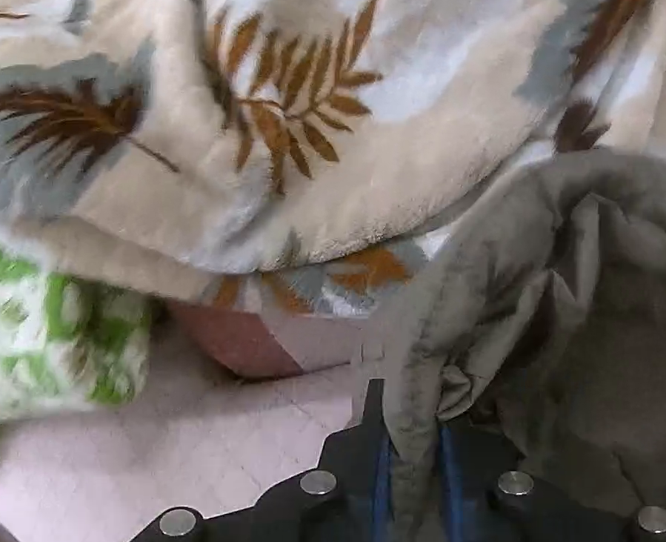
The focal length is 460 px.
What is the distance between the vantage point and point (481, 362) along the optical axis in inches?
4.17

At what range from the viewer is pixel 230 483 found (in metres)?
0.319

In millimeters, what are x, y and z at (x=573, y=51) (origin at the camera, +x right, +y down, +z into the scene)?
(127, -123, 204)

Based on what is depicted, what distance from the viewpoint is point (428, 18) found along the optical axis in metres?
0.228

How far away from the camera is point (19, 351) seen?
21.6 cm

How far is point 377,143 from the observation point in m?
0.243

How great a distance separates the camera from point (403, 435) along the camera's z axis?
9.4 centimetres

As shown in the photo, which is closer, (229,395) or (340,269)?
(340,269)

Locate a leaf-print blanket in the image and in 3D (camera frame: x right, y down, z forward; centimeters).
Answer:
(385, 53), at (2.7, -12.5, 24.0)

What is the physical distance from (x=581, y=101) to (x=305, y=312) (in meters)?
0.198

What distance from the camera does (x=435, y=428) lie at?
97mm

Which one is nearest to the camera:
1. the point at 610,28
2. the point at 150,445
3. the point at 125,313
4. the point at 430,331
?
the point at 430,331

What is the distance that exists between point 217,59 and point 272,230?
0.100 meters

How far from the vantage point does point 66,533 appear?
31.1cm

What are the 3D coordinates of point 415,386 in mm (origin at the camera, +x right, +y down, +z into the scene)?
(18, 26, 97)

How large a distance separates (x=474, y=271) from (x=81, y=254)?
20.9 cm

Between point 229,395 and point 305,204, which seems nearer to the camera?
point 305,204

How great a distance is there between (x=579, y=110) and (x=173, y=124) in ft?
0.722
